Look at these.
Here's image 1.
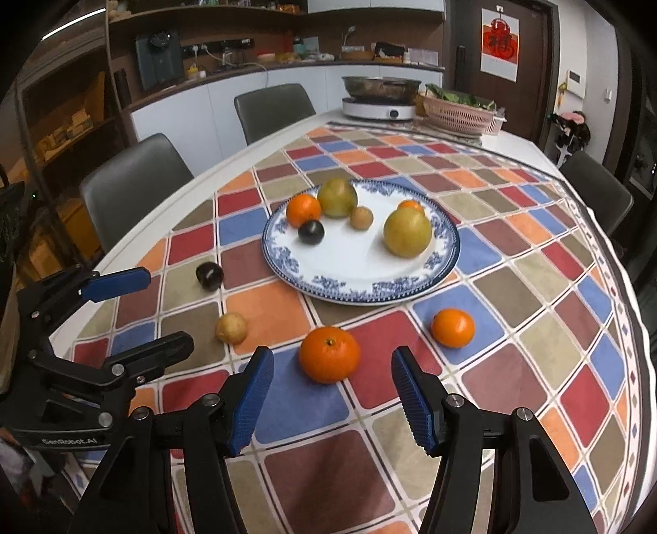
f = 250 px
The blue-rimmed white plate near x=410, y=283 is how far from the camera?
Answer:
approx. 21.6 cm
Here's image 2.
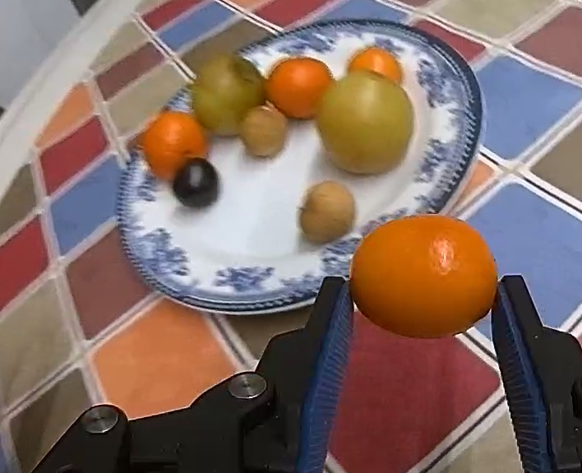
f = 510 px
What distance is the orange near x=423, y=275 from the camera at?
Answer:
approx. 11.0 cm
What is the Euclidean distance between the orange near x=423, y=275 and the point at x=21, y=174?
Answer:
approx. 40.1 cm
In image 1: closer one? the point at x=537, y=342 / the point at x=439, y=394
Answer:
the point at x=439, y=394
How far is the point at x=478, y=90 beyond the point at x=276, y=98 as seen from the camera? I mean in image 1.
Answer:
approx. 65.6 cm
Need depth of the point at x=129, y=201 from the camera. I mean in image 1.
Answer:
approx. 57.6 cm
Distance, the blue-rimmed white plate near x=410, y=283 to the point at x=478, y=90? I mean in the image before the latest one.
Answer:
approx. 234.6 cm
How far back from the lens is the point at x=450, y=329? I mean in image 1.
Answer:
approx. 17.1 cm
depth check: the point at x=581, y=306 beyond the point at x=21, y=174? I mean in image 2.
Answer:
no
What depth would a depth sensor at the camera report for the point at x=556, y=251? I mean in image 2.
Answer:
approx. 19.2 cm
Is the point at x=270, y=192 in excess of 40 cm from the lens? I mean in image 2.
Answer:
no
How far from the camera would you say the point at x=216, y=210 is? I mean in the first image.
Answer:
approx. 34.5 cm
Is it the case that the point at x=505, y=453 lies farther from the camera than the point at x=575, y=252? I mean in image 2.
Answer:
no
